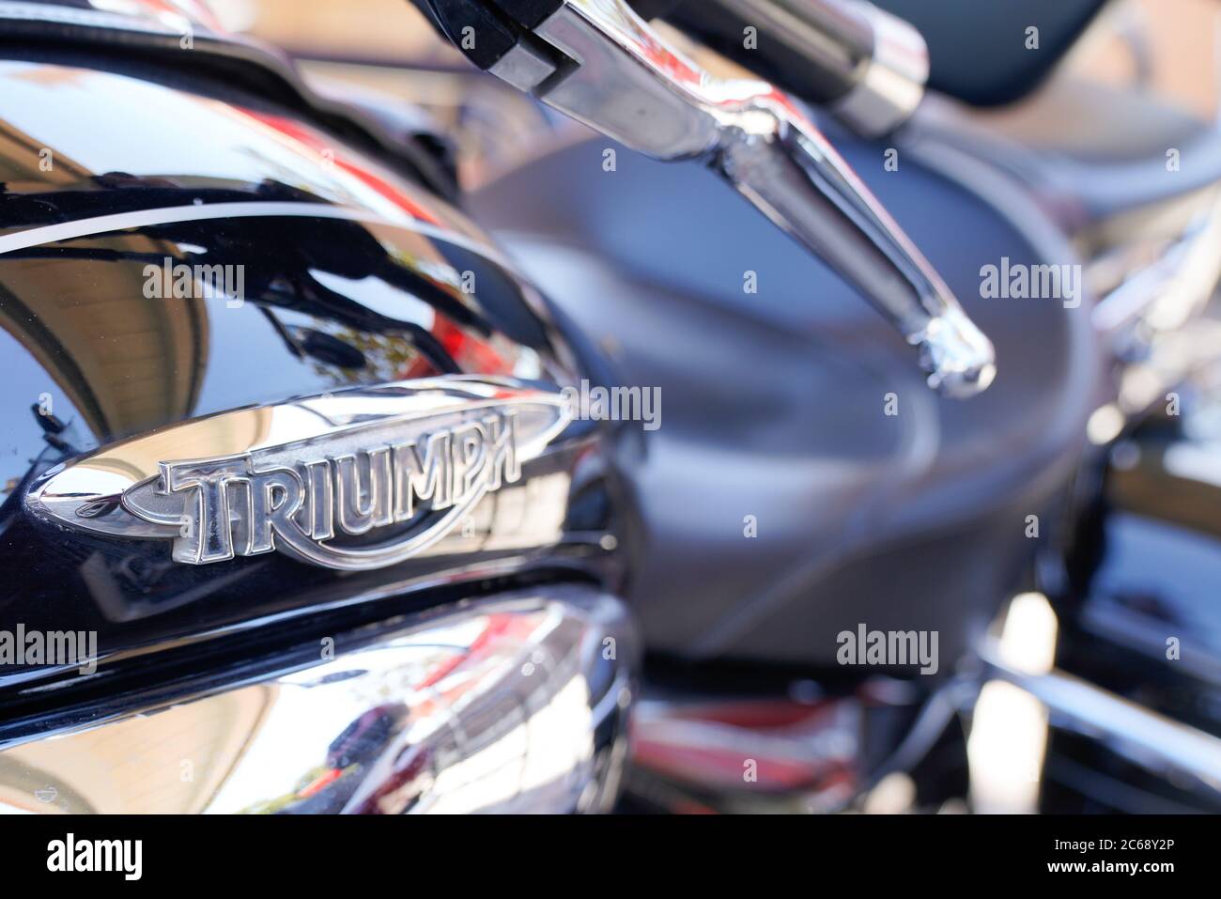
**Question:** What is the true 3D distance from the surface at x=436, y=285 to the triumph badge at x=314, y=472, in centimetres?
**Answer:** Just about 8.0cm.

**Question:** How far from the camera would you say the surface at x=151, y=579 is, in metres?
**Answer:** About 0.441m from the camera.

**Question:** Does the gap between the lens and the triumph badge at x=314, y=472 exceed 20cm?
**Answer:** Yes.

